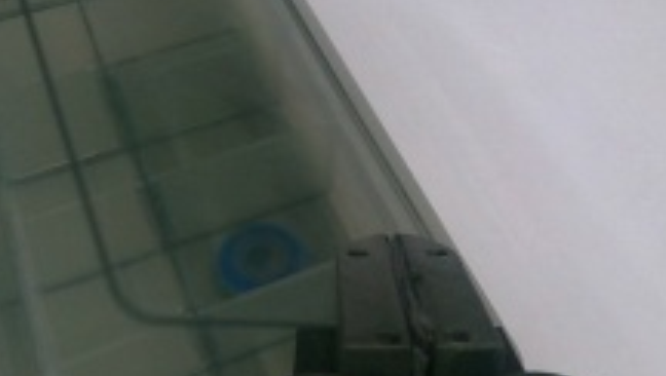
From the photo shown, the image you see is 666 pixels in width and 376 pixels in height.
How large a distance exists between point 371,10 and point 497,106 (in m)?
0.075

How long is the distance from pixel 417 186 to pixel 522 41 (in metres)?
0.096

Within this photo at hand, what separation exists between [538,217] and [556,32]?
0.335ft

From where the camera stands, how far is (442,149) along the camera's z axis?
0.887 feet

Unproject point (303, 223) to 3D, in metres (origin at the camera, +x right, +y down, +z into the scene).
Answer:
(-0.011, 0.013, 0.245)

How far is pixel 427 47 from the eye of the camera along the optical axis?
0.990ft

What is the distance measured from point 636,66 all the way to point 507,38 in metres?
0.058

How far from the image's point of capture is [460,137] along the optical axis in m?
0.274

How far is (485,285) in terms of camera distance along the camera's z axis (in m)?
0.237

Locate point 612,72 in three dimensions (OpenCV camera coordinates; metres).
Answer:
(0.122, -0.050, 0.299)

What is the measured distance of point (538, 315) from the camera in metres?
0.231

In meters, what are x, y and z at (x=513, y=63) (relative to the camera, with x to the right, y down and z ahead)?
(0.079, -0.054, 0.299)

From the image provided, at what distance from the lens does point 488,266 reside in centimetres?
24.1

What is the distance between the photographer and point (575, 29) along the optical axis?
1.025 feet

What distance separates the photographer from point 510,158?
26.9 cm

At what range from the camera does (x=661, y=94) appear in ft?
0.961
